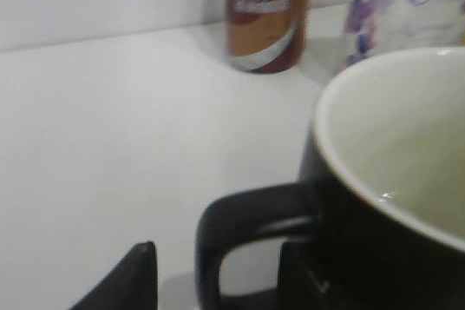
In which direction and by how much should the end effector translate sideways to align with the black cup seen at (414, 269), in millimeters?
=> Maybe 38 mm to the right.
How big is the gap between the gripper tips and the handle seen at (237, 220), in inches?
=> The fingertips are 0.9 in from the handle seen at (237, 220).
